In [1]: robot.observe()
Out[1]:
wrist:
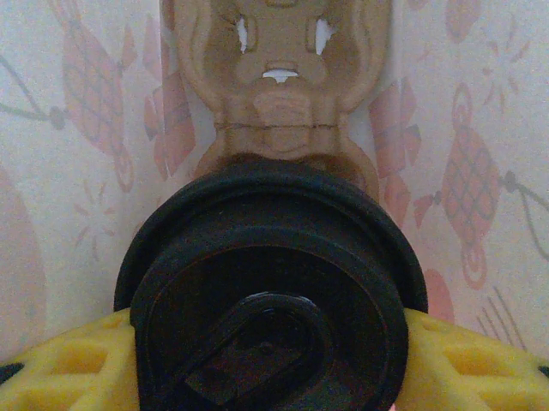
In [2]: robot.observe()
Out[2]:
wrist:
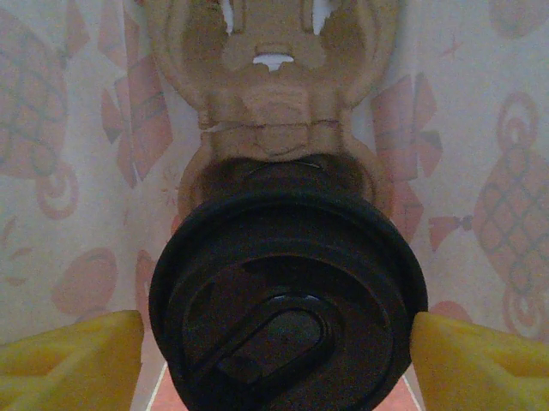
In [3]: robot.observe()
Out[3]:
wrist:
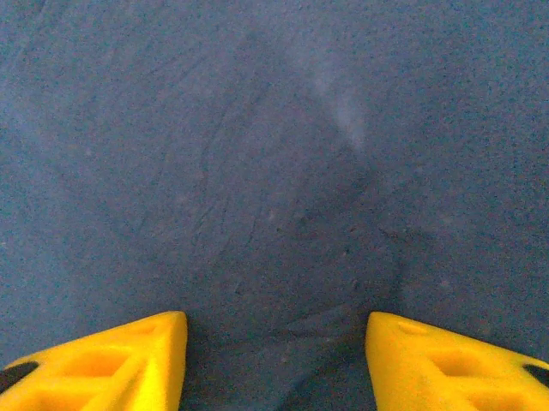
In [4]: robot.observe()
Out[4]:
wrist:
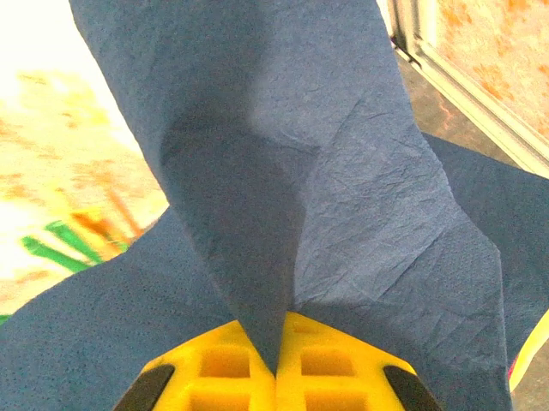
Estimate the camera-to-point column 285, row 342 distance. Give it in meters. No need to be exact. 0.07
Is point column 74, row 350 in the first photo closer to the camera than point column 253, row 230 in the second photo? yes
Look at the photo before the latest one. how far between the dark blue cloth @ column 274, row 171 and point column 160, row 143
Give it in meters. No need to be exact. 0.03
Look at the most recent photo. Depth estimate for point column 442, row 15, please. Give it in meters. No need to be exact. 0.37
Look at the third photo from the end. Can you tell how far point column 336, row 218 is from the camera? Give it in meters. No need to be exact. 0.09
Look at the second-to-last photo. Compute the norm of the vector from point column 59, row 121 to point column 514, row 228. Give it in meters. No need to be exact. 0.11
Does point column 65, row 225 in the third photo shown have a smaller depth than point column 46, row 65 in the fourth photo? yes
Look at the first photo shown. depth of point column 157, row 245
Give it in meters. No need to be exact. 0.09
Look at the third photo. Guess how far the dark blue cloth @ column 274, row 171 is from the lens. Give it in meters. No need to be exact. 0.08
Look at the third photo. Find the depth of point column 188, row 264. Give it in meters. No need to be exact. 0.08
